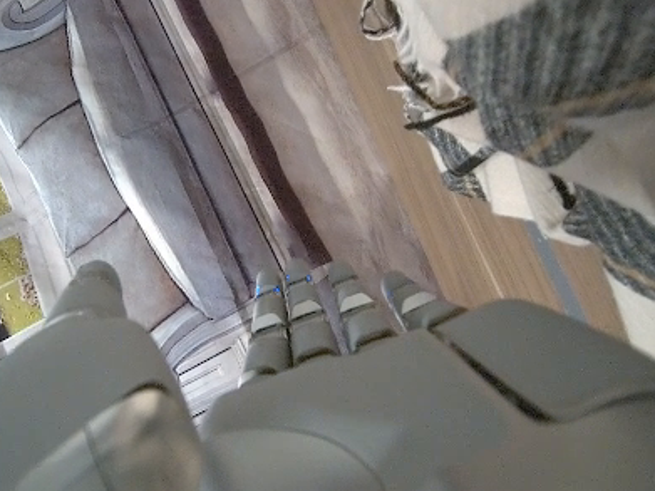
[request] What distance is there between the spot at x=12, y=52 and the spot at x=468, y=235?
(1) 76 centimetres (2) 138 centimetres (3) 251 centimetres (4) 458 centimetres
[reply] 1
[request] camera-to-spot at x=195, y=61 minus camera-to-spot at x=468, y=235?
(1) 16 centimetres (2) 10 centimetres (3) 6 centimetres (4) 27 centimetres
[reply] 1
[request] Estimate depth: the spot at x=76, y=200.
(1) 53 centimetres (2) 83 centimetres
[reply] 1
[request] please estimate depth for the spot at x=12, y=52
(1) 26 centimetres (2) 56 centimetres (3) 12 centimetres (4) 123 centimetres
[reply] 2
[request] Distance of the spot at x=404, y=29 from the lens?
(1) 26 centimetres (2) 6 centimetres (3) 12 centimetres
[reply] 1
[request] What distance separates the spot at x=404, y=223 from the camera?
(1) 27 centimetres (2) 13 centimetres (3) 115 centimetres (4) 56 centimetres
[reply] 4
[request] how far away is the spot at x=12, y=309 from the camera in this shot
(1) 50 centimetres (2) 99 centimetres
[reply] 1
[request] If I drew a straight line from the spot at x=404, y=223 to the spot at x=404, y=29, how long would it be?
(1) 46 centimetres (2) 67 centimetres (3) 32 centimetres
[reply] 3
